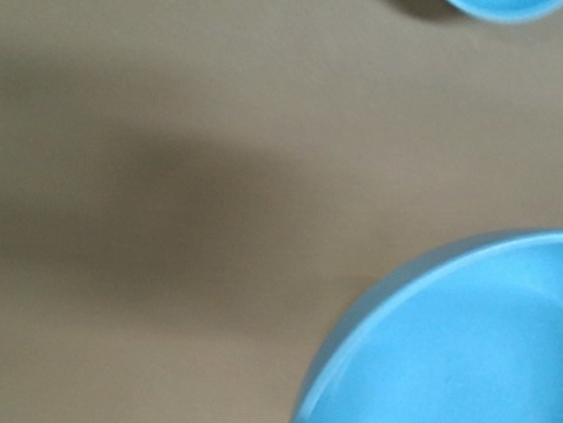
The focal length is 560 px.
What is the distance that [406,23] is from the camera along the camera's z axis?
0.373 meters

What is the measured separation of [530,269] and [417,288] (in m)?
0.058

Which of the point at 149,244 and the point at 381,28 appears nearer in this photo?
the point at 381,28

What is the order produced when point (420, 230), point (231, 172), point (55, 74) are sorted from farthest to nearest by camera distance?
1. point (420, 230)
2. point (231, 172)
3. point (55, 74)

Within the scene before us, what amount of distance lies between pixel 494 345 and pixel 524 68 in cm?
28.3

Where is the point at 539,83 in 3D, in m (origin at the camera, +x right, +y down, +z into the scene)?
(0.187, -0.093, 0.398)

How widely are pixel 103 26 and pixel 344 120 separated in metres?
0.162

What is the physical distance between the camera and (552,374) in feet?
0.575

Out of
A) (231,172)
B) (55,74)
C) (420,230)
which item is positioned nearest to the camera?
(55,74)

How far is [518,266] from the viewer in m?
0.162

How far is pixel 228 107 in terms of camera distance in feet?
1.233

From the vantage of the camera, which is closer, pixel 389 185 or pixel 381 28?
pixel 381 28

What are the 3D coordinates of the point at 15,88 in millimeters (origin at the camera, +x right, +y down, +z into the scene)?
(-160, -74, 356)

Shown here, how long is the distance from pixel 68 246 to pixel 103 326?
6.7 centimetres

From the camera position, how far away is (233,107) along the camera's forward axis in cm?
37.6

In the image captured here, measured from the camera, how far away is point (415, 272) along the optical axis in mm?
130

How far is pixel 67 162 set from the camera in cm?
37.4

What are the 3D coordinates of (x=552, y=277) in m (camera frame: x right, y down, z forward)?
(0.082, 0.020, 0.163)

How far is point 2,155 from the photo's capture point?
1.204ft

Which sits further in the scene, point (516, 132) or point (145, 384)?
point (145, 384)

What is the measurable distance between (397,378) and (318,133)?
24.1cm

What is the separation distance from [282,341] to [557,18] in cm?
31.2

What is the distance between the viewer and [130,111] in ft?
1.210
